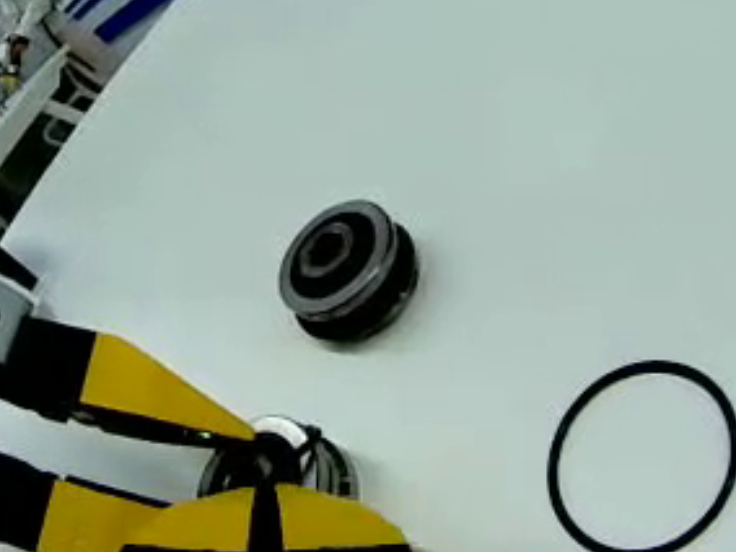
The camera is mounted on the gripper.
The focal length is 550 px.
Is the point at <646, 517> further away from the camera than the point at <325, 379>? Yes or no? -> No
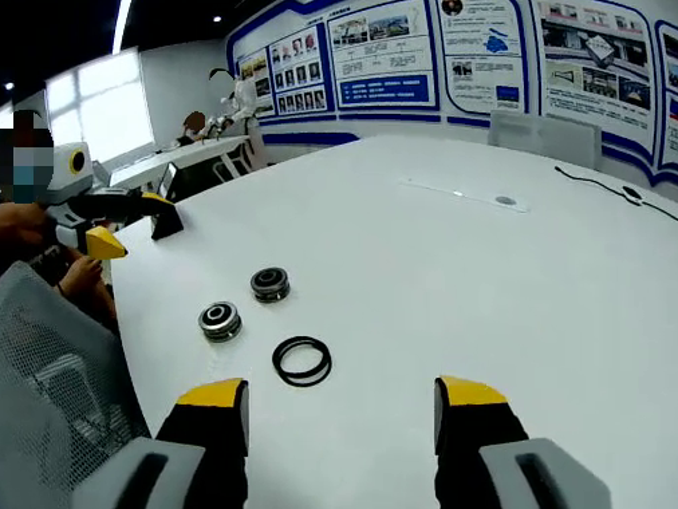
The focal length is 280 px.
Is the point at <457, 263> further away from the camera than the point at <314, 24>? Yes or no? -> No
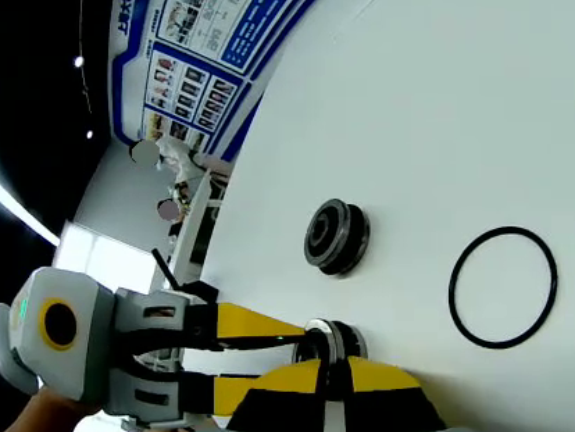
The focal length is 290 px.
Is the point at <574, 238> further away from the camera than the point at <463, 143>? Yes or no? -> No
